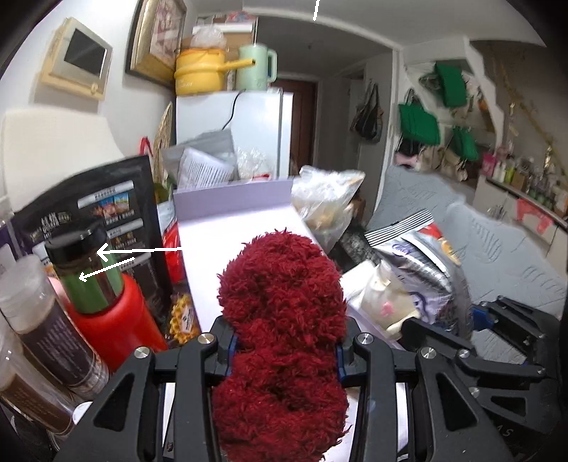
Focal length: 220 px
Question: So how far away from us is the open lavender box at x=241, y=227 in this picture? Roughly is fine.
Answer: 37cm

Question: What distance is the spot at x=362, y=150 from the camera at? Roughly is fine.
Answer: 221cm

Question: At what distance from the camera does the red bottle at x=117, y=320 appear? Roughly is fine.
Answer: 16cm

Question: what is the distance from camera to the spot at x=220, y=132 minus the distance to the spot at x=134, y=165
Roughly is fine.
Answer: 22cm

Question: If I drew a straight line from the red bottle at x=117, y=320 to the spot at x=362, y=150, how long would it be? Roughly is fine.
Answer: 255cm

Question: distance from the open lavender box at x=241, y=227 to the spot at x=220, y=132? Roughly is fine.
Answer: 26cm

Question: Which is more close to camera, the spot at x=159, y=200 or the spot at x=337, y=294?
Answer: The spot at x=337, y=294

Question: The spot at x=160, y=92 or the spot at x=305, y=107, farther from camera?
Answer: The spot at x=305, y=107

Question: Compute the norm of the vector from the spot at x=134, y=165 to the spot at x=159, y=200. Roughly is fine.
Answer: 25cm

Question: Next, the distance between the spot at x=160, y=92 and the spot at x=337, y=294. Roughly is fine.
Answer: 104cm

